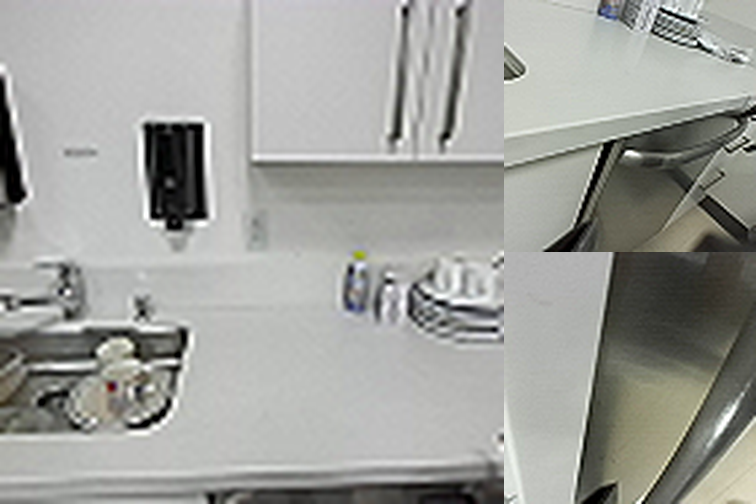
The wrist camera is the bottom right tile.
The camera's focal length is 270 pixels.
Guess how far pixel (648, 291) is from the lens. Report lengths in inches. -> 4.4 in
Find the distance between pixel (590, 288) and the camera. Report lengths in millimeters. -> 91 mm
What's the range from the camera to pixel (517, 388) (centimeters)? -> 11.0 cm
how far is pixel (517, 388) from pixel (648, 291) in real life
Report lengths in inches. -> 2.6 in
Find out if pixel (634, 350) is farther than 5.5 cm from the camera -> Yes
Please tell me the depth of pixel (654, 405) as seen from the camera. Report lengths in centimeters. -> 19.2 cm
